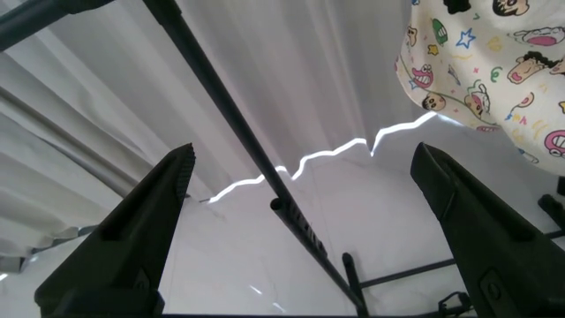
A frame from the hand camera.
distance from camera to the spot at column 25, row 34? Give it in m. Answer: 0.293 metres
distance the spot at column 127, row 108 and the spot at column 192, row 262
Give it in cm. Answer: 76.8 centimetres
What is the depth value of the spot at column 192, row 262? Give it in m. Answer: 1.377 metres
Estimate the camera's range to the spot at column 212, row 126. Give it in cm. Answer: 127.3 centimetres
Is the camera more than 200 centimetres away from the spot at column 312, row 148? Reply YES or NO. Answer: NO
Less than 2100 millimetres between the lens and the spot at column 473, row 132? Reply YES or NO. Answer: YES
